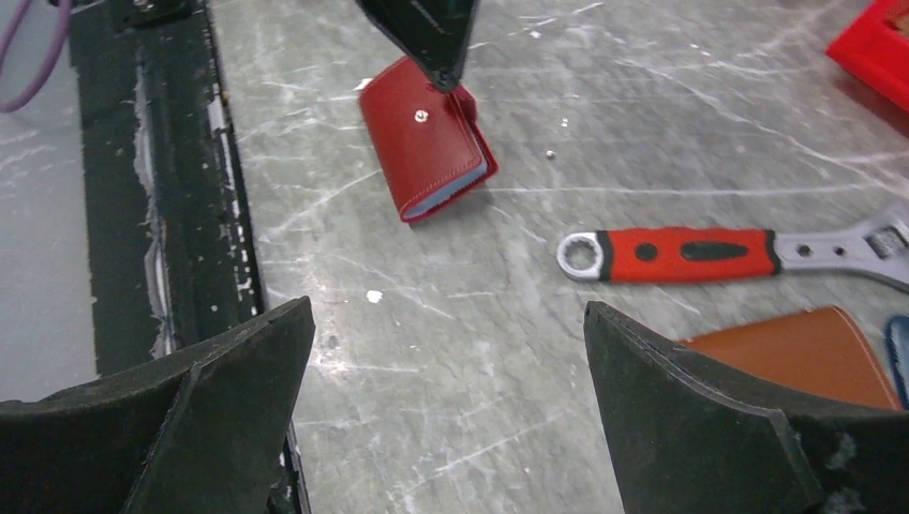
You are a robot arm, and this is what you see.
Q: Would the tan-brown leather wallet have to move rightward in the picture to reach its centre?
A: no
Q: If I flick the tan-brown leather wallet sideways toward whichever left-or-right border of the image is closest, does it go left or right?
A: right
